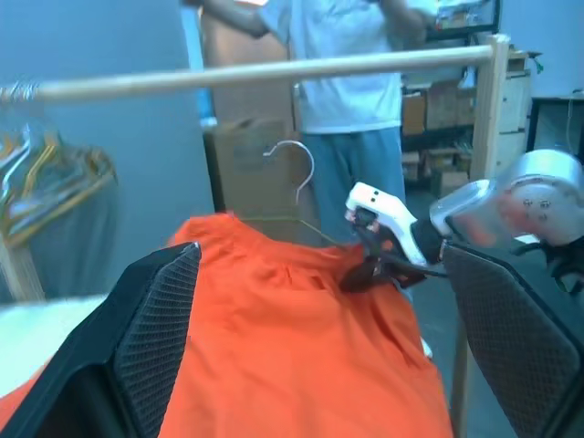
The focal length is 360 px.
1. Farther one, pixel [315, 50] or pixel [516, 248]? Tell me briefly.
Looks like pixel [315, 50].
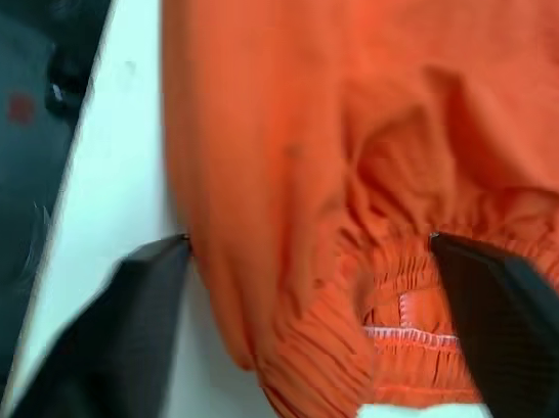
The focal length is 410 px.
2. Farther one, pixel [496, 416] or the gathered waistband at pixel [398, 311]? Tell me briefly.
Looks like the gathered waistband at pixel [398, 311].
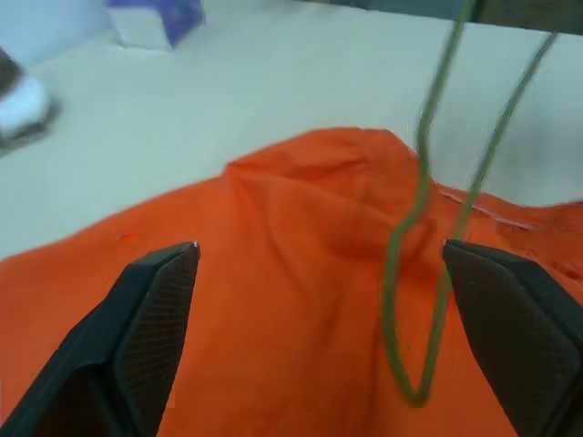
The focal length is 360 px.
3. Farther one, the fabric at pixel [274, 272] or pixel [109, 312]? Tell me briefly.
Looks like the fabric at pixel [274, 272].
